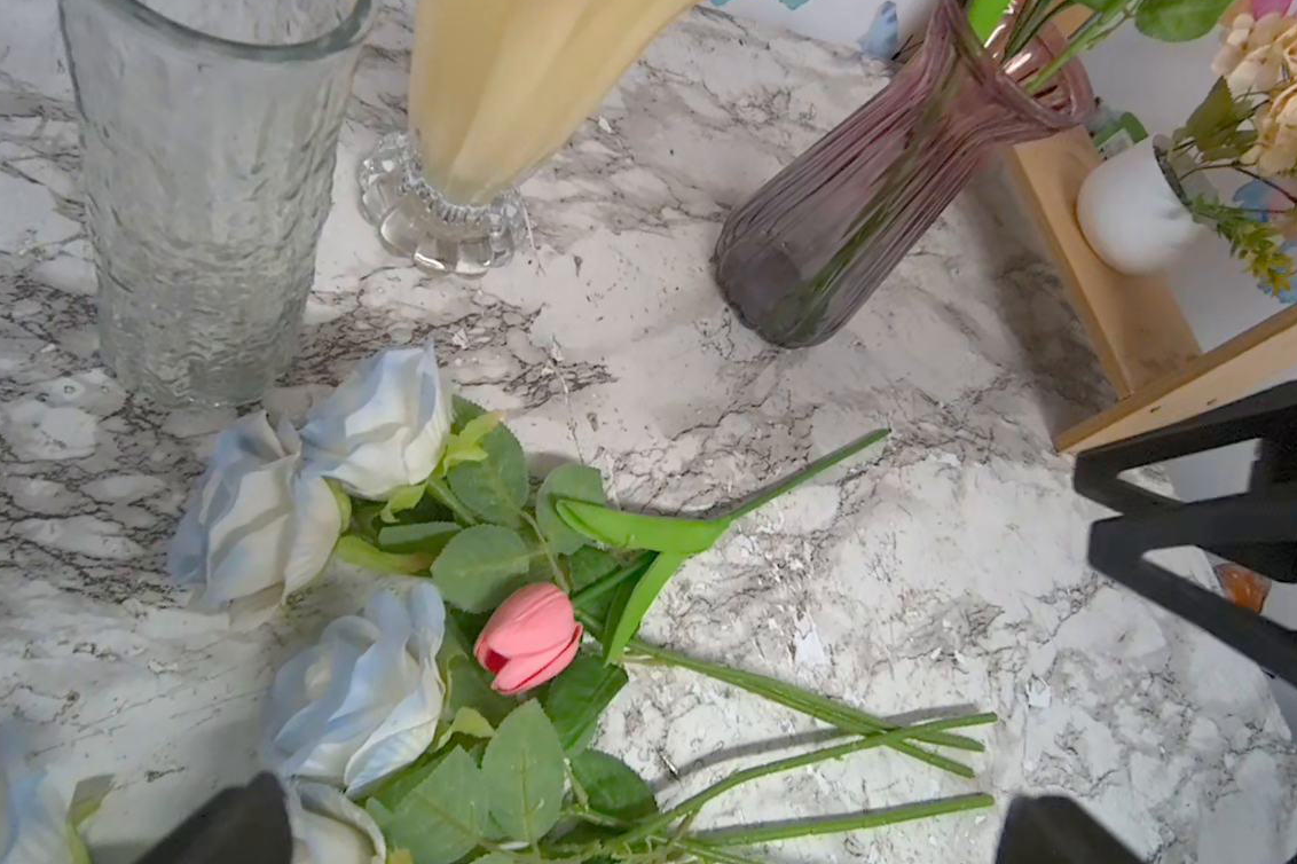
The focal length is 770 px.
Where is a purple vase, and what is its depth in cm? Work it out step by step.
Location: (877, 202)
Opposite edges: (750, 328), (999, 63)
Span in the image = sqrt((999 - 750)^2 + (328 - 63)^2) = 364 px
Real span: about 19.6 cm
Depth = focal length * real span / span in the image = 770 * 19.6 / 364 = 41.5 cm
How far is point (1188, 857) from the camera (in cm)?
51.2
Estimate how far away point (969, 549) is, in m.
0.531
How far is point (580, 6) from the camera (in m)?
0.264
